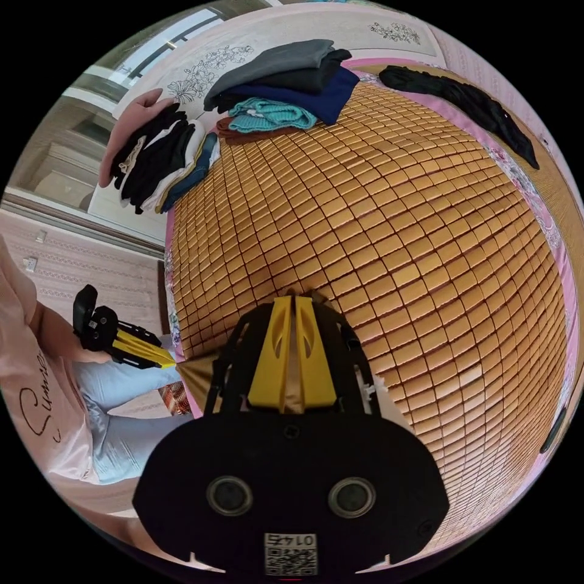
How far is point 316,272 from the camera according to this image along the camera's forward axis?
0.736ft

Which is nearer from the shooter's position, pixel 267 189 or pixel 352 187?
pixel 352 187

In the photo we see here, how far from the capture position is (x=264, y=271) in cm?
26.0

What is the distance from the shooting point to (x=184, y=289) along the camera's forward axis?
36.5 cm

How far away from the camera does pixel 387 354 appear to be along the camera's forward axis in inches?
6.95

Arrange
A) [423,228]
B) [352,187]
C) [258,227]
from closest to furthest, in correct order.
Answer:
[423,228] → [352,187] → [258,227]

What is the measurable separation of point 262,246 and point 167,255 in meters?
0.403

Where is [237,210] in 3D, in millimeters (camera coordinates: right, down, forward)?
(-112, -179, 309)

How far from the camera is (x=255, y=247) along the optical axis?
0.895 feet

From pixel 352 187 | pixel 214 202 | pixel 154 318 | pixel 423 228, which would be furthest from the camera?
pixel 154 318

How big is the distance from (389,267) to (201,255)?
0.366 m

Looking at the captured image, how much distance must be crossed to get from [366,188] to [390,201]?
0.041 meters

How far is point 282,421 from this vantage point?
1.85 inches

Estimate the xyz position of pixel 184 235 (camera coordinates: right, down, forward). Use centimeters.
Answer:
(-30.1, -17.8, 40.0)

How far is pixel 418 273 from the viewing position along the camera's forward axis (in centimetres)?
17.3

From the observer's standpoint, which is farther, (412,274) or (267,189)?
(267,189)

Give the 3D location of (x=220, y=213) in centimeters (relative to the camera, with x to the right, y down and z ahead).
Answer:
(-15.9, -18.9, 32.9)

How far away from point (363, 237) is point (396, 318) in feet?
0.365

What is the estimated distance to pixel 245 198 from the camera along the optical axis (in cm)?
30.4

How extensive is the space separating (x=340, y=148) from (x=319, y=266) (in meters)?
0.243

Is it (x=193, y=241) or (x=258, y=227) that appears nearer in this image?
(x=258, y=227)

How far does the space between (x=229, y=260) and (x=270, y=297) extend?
117mm

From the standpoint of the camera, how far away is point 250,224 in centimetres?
28.6
